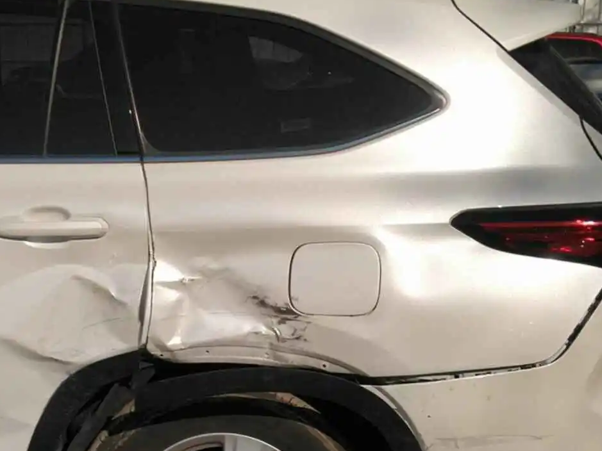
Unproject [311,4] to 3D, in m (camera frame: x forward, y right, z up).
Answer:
(2.39, 0.02, 0.56)

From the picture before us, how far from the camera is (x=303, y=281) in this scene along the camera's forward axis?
2.21 metres

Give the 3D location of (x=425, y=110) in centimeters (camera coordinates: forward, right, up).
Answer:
(233, 30, 28)

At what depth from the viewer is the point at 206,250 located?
2216 mm

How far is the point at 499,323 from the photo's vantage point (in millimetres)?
2216

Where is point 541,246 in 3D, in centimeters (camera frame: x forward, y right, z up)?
(224, 57, -5)

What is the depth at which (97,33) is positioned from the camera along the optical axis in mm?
2399

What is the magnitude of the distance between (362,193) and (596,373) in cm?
74

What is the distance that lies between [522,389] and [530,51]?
892 mm

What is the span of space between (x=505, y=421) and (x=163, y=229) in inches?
38.0

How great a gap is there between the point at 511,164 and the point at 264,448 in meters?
0.94

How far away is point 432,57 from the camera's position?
235cm

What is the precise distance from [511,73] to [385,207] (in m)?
0.49

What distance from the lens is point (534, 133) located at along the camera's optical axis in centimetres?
233

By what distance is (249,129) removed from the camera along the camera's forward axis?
236cm

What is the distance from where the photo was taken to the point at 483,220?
2222 millimetres

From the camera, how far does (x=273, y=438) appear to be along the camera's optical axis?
2298mm

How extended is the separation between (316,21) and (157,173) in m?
0.56
